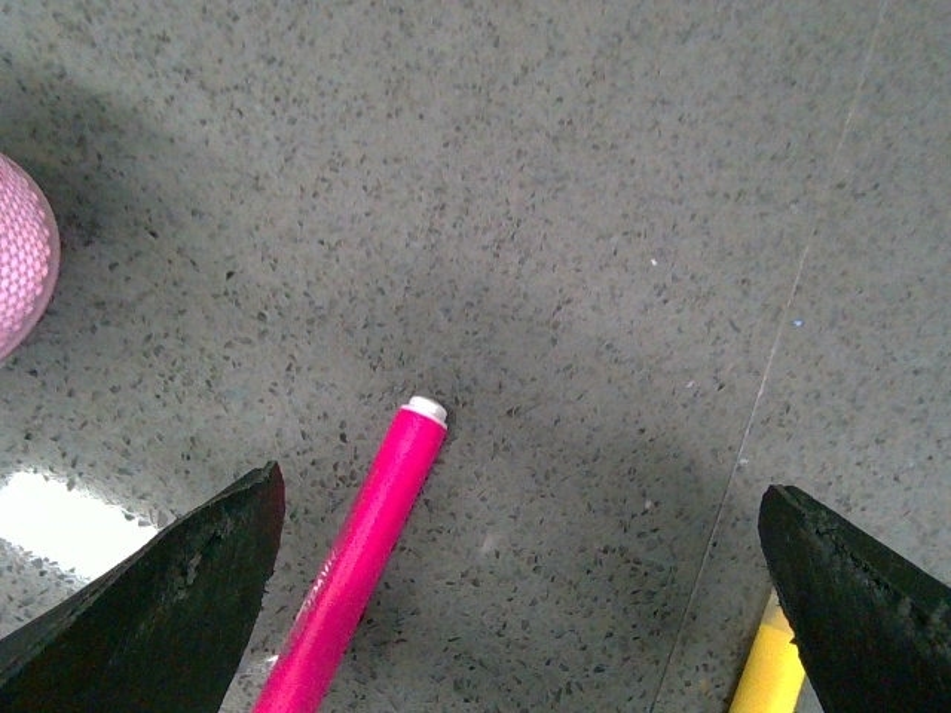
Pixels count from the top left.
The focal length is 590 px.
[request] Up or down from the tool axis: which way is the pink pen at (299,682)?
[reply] You'd move down.
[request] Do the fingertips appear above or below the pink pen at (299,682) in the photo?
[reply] The fingertips appear above the pink pen at (299,682) in the photo.
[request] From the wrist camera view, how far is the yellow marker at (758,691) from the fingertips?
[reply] Around 12.8 cm, I'd say.
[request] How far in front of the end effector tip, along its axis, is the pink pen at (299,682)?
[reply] I'd say 1.1 cm.
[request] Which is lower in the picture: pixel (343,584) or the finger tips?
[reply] Pixel (343,584) is lower in the picture.
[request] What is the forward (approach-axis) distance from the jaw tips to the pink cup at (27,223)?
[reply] Approximately 7.8 cm.
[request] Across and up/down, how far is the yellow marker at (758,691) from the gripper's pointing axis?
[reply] You'd move 7.6 cm right and 10.1 cm down.
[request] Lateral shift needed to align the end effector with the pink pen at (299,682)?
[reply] From here, 5.2 cm left.
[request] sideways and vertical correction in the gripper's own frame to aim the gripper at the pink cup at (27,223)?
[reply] It's 12.8 cm left and 2.4 cm up.
